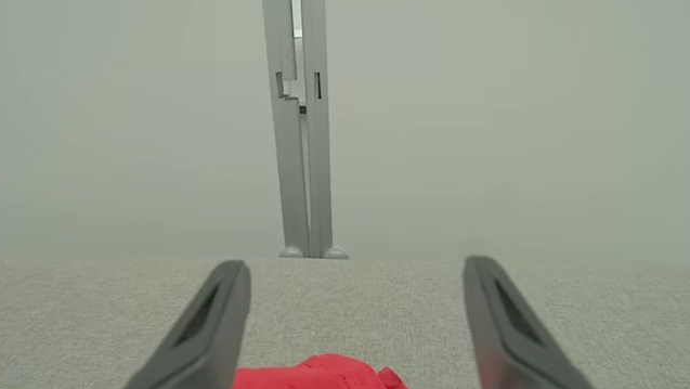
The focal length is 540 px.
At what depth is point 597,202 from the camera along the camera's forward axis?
0.743 m

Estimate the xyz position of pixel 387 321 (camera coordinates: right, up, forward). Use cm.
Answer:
(3.1, -9.2, 38.2)

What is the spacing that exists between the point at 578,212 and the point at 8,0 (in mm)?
851

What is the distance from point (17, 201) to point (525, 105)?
31.08 inches

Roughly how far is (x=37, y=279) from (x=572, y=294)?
0.461 m

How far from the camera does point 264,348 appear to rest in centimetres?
35.0

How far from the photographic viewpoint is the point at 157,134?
78.7cm

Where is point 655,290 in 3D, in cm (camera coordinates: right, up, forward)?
(25.4, -7.9, 43.1)

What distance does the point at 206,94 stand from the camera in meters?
0.758

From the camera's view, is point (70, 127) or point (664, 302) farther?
point (70, 127)

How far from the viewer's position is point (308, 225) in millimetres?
810

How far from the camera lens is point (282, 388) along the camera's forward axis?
26.7cm

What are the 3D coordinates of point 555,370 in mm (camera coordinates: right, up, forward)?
(31, -26, 77)

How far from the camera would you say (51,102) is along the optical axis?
2.585ft

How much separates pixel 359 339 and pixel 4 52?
716mm

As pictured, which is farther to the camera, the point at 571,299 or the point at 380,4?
the point at 380,4

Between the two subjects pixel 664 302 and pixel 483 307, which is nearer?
pixel 483 307

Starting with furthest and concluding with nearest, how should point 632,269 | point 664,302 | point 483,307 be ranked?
point 632,269 → point 664,302 → point 483,307

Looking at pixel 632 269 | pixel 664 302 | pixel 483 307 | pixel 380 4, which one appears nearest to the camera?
pixel 483 307

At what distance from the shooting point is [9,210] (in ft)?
2.816

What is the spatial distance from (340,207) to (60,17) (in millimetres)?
473

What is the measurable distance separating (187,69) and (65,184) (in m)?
0.283

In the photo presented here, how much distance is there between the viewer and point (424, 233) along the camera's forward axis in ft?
2.591
